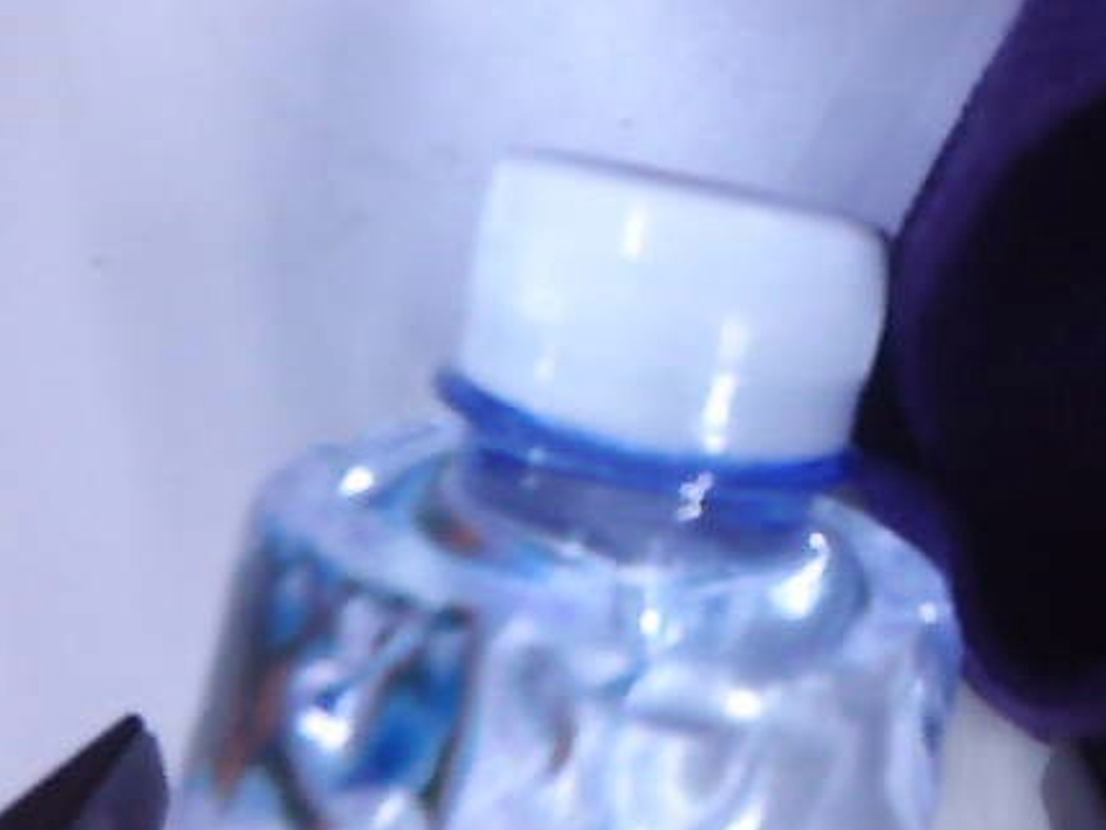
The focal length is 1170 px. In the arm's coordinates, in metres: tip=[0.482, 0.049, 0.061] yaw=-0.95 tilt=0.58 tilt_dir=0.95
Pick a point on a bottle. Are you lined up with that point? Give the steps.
Bottle: pixel (563, 630)
Where the gripper would land: (603, 715)
Gap right in the picture ~ 0.002 m
Gap up in the picture ~ 0.012 m
Picture right, in the arm's axes = (cos(yaw), sin(yaw)) = (cos(-0.95), sin(-0.95)) = (0.582, -0.813)
Picture up, in the arm's axes = (-sin(yaw), cos(yaw)) = (0.813, 0.582)
Move = gap right * picture right + gap up * picture up = 0.002 * (0.582, -0.813) + 0.012 * (0.813, 0.582) = (0.011, 0.005) m
New position = tip + move = (0.482, 0.049) + (0.011, 0.005) = (0.493, 0.054) m
Length of the move = sqrt(0.011**2 + 0.005**2) = 0.012 m
Lined up (within 0.02 m)? 0.012 < 0.02, so yes
